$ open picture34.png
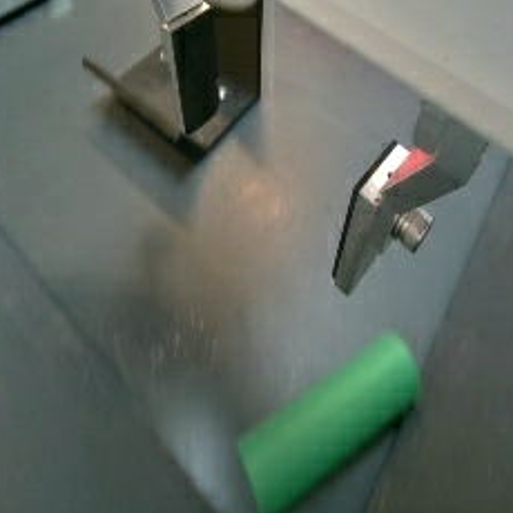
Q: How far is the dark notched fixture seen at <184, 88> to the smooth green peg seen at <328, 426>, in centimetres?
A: around 14 cm
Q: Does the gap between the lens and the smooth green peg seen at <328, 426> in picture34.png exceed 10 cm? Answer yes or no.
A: yes
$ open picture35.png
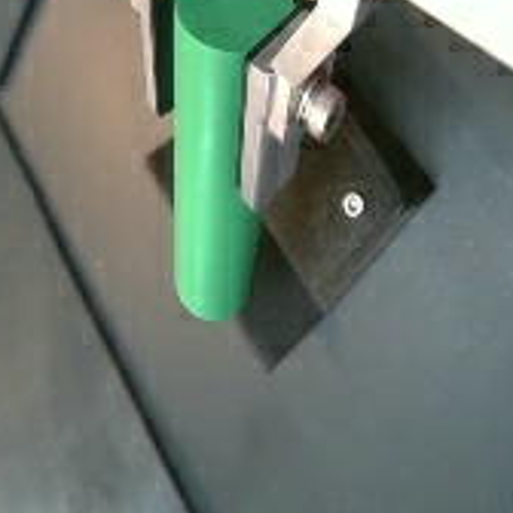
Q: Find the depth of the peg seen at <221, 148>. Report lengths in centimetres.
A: around 13 cm
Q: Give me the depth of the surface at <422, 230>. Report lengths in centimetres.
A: around 25 cm
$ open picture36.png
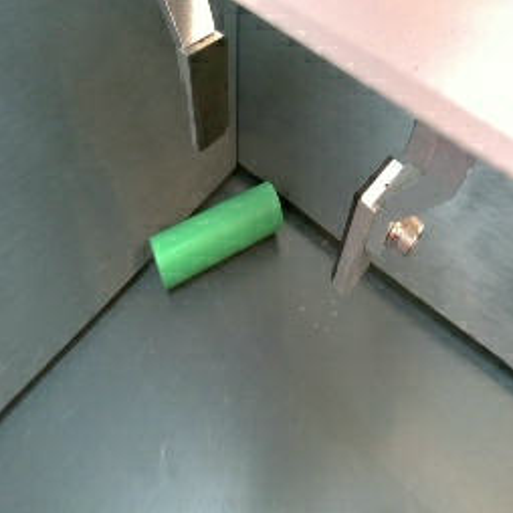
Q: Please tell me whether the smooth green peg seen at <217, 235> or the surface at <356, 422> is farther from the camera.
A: the smooth green peg seen at <217, 235>
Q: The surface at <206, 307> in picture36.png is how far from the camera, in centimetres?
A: around 24 cm
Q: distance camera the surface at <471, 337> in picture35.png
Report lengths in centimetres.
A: around 25 cm
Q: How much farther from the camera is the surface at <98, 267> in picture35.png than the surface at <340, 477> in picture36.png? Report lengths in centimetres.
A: 17 cm
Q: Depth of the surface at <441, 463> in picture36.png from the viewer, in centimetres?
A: around 19 cm
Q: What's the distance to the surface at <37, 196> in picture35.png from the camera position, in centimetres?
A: around 39 cm
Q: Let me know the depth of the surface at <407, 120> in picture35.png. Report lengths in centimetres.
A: around 25 cm
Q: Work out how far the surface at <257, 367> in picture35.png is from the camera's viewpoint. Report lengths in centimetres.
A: around 31 cm
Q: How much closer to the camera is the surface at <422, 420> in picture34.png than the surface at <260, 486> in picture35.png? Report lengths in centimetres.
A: 12 cm
